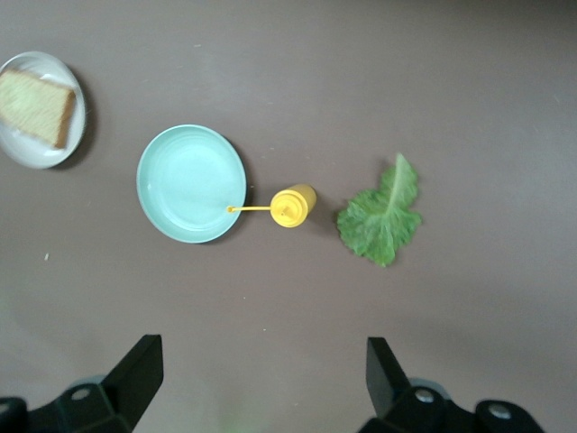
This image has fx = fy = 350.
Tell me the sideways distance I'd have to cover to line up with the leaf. 147 millimeters to the right
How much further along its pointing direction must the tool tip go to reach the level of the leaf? 374 millimeters
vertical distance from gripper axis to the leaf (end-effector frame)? 9 millimeters up
